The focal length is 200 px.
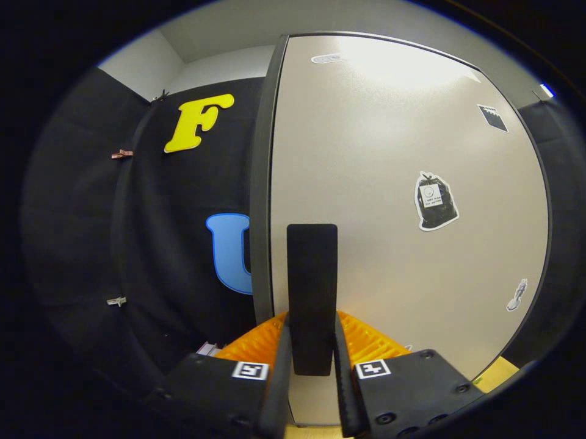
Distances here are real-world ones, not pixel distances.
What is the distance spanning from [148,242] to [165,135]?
1.600ft

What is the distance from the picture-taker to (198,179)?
2.037 ft

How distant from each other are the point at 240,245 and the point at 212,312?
29.8 cm

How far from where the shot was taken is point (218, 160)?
0.617m

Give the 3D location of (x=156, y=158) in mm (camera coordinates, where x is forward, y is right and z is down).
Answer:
(623, -547, -278)

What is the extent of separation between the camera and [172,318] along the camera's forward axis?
57.0 centimetres

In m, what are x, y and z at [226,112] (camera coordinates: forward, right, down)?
(0.618, -0.258, -0.458)

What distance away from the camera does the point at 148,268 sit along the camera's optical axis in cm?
58.4

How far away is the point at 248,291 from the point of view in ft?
1.897

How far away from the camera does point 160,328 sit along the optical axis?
21.83 inches

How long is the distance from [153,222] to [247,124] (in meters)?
0.518

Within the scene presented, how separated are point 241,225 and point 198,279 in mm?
264

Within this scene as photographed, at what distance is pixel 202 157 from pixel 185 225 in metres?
0.276

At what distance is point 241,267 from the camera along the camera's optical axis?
58.4 centimetres

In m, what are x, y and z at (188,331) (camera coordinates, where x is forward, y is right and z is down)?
(0.569, -0.415, 0.476)

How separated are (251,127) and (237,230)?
1.312ft

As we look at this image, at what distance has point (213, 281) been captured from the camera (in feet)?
1.944

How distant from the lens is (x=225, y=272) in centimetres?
58.3
